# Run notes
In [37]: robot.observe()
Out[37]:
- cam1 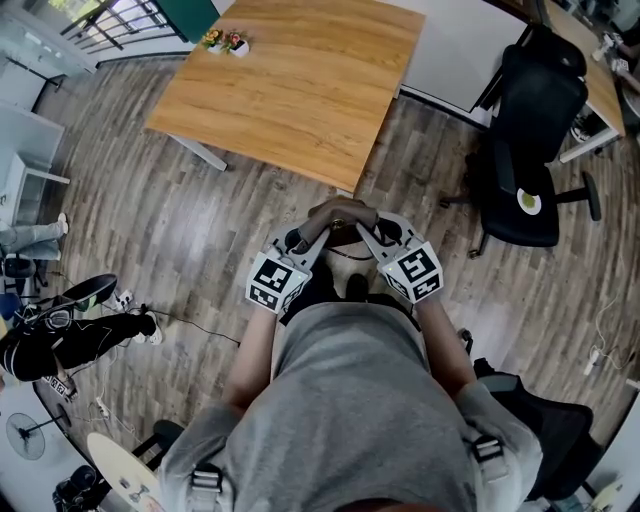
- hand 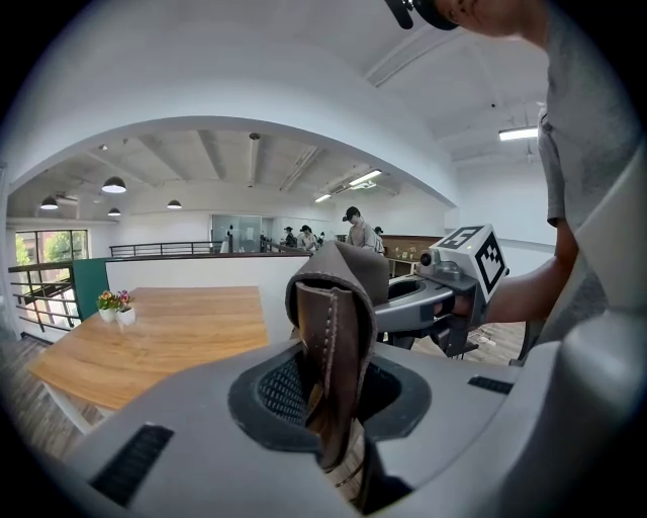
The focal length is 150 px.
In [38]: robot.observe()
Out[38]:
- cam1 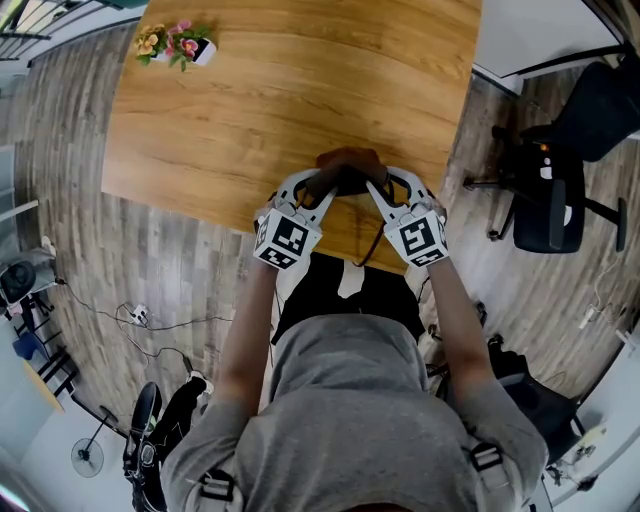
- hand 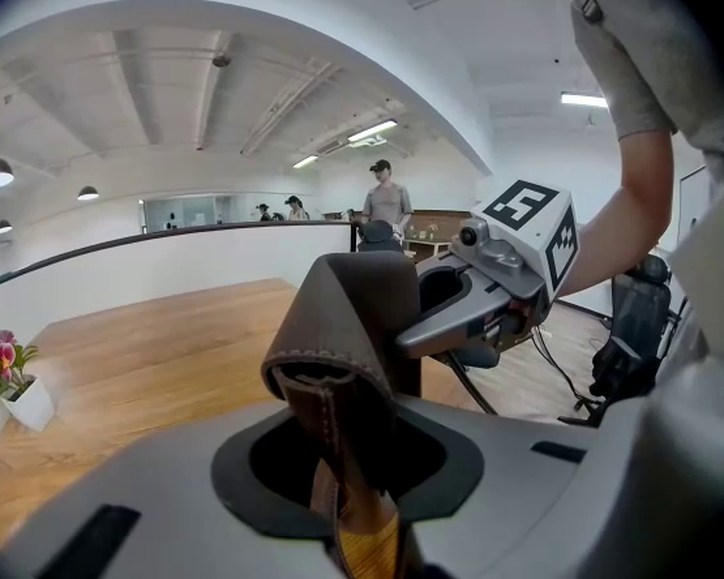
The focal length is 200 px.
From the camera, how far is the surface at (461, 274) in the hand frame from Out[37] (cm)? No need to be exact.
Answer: 14 centimeters
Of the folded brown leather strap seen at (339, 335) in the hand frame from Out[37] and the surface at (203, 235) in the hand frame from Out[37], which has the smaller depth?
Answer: the folded brown leather strap seen at (339, 335) in the hand frame from Out[37]
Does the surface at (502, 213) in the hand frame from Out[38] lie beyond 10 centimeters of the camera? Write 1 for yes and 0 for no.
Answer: 1
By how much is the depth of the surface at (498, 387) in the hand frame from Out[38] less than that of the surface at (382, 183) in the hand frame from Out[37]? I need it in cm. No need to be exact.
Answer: 292 centimeters
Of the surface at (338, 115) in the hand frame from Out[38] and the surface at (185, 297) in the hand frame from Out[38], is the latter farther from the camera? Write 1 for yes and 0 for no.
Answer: 0
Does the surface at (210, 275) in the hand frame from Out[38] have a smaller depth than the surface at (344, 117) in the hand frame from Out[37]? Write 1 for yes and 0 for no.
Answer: 1
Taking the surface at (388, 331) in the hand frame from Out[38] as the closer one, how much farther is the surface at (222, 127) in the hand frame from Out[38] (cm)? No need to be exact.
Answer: 313 centimeters
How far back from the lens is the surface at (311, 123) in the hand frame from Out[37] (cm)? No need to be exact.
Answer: 120 centimeters
